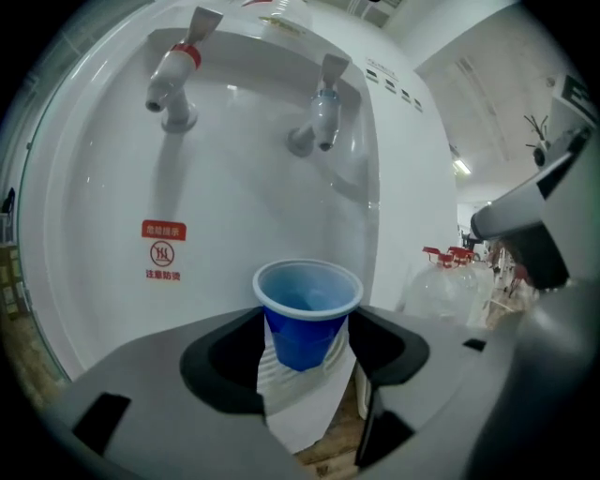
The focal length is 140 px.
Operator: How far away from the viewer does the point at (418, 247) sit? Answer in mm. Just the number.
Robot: 537
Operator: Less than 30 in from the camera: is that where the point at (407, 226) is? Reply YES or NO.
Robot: YES
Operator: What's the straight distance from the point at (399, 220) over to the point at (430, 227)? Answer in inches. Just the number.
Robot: 10.0
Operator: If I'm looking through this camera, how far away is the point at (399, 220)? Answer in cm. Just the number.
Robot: 50.7
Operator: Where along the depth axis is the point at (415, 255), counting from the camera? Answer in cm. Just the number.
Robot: 53.2
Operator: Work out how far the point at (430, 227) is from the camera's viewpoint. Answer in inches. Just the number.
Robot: 22.1
